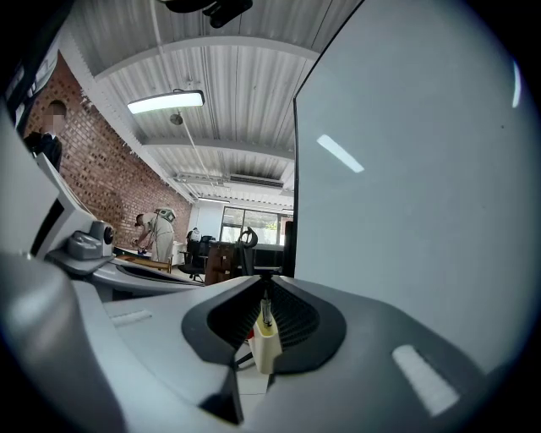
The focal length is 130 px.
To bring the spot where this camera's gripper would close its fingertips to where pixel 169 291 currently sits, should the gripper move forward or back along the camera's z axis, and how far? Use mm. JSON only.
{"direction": "back", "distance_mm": 32}

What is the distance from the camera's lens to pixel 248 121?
1756 millimetres

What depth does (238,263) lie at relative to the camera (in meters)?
1.463

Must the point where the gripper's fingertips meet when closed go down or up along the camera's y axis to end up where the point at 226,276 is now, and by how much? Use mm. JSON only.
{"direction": "down", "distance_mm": 644}

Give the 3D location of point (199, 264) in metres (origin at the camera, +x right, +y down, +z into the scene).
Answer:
(-1.436, 1.003, 2.330)

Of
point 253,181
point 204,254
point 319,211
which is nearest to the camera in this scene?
point 319,211

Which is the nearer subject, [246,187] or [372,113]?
[372,113]

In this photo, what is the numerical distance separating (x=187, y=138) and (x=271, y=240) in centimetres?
374.8

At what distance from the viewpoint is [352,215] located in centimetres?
16.5

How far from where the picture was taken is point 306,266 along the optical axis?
0.250m

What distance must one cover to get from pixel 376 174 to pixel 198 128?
2.700 meters

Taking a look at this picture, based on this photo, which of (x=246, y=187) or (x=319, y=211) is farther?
(x=246, y=187)

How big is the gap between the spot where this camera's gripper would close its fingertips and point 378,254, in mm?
133

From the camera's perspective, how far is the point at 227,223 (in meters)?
4.225

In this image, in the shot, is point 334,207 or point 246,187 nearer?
point 334,207

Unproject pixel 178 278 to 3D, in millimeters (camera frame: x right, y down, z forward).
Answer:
(-99, 69, 113)

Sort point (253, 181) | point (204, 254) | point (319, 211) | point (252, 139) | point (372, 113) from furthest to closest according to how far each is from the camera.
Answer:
point (253, 181) → point (204, 254) → point (252, 139) → point (319, 211) → point (372, 113)

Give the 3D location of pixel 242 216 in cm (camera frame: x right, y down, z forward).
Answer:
(-96.8, 5.9, 434.3)

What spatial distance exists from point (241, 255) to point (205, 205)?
402.6 centimetres

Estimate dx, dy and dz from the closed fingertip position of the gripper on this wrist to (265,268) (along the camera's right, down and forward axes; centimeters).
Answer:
(-4.7, 59.7, 138.3)

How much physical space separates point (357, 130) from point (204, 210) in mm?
4734

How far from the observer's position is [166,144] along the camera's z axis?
75.60 inches

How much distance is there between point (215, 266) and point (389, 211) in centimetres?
158.1

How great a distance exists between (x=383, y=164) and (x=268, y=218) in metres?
4.374

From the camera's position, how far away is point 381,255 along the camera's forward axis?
0.115m

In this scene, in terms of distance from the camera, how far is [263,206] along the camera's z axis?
4.482 meters

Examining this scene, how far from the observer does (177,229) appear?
12.876ft
